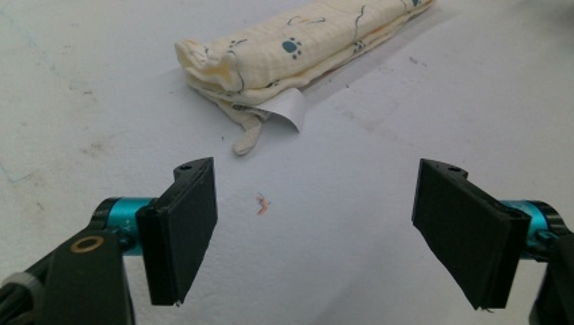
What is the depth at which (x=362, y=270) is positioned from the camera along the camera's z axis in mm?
143

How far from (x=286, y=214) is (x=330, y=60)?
12.9 centimetres

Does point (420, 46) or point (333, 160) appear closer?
point (333, 160)

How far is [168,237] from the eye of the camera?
0.069 metres

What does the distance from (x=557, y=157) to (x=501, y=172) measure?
4.8 centimetres

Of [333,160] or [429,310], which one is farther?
[333,160]

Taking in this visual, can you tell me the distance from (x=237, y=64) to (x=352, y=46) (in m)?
0.113

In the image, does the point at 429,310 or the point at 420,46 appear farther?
the point at 420,46

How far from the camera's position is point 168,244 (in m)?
0.070

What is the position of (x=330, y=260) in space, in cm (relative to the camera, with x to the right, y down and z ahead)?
(2.2, 4.8, 14.5)

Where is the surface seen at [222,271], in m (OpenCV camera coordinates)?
(-0.030, 0.051, 0.138)

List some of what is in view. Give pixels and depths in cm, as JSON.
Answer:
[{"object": "small orange fleck", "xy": [263, 203], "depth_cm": 16.1}]

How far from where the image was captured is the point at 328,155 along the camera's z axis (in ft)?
0.606

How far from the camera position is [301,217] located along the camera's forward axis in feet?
0.517

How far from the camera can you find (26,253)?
13.7 centimetres

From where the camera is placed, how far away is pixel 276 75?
0.189 metres

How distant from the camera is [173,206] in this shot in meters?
0.072
